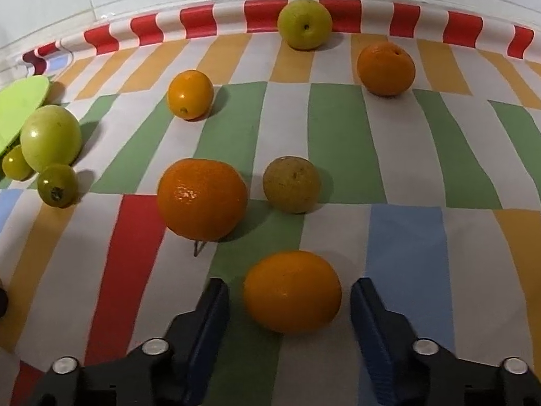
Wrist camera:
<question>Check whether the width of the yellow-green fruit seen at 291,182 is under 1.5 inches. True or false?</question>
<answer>true</answer>
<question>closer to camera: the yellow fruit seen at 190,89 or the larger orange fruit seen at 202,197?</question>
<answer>the larger orange fruit</answer>
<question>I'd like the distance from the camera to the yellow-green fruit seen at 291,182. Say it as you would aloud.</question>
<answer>six inches</answer>
